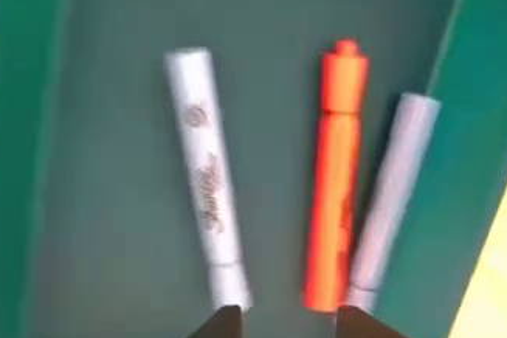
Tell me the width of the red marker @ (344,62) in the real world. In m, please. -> ~0.018 m
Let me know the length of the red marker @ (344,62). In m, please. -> ~0.124 m
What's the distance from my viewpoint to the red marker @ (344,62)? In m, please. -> ~0.212 m
